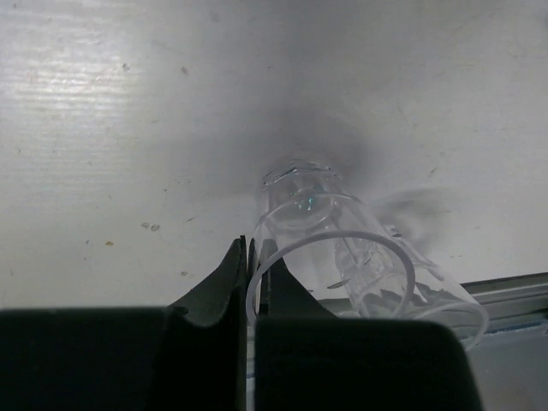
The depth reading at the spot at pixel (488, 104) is 179 millimeters.
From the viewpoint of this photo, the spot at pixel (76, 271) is 186 millimeters away.
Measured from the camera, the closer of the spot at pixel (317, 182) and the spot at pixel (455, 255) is the spot at pixel (317, 182).
